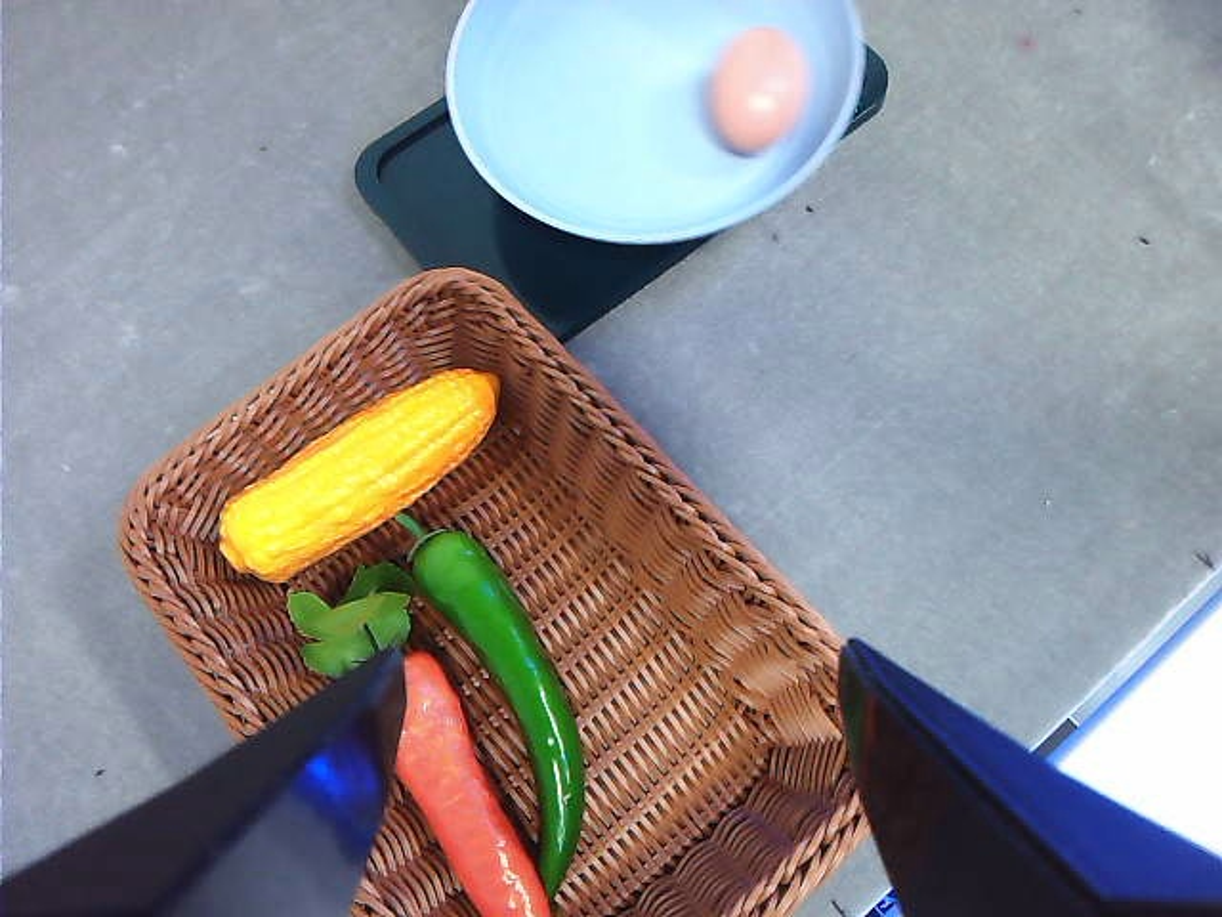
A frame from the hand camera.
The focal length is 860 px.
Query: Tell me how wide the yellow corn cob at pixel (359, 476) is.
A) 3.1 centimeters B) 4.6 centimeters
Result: B) 4.6 centimeters
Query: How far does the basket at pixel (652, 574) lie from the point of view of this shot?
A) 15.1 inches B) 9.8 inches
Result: A) 15.1 inches
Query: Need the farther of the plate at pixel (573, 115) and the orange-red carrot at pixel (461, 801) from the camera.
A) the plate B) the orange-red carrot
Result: A) the plate
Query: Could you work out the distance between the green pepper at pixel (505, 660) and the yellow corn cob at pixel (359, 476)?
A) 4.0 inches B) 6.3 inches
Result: A) 4.0 inches
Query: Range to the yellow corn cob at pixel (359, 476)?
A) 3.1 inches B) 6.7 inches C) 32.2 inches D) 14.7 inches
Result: D) 14.7 inches
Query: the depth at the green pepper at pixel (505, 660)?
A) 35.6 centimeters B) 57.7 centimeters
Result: A) 35.6 centimeters
